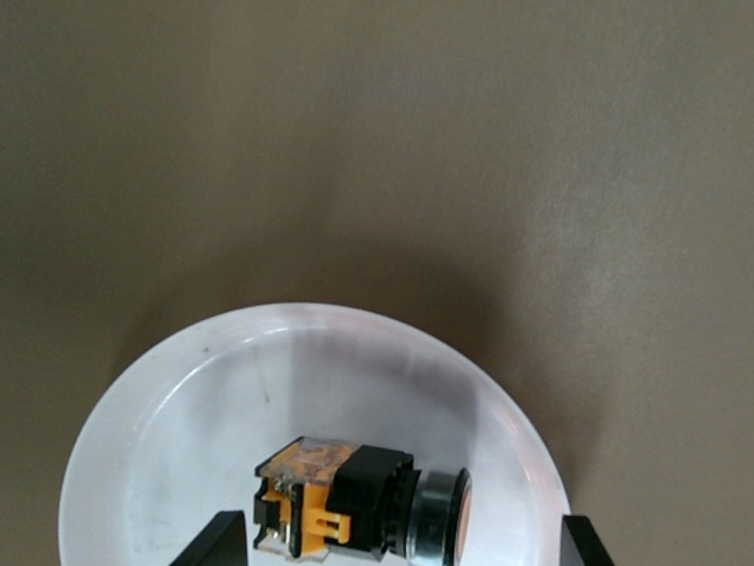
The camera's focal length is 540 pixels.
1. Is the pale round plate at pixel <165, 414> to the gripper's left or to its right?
left
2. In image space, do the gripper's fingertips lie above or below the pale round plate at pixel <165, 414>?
In the photo, the gripper's fingertips are below the pale round plate at pixel <165, 414>.
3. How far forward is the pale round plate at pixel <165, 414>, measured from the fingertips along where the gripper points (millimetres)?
40 mm or so.
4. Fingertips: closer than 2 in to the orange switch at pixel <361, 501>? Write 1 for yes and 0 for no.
1
